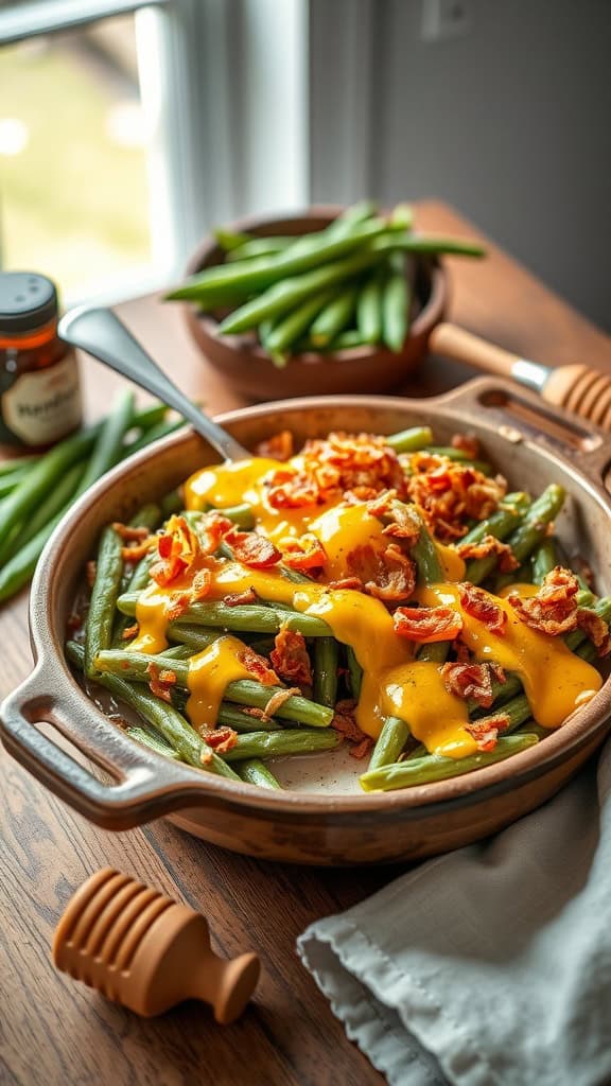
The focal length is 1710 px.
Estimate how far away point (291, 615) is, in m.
0.697
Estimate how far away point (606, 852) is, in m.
0.656
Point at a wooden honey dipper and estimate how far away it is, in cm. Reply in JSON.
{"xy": [147, 950], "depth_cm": 60.7}
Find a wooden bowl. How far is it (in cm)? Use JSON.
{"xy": [314, 366], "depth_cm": 88.6}
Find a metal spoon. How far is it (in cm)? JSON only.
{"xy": [139, 369], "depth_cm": 82.6}
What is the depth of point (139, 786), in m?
0.620
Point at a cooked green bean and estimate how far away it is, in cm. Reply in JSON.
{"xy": [441, 766], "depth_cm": 65.6}
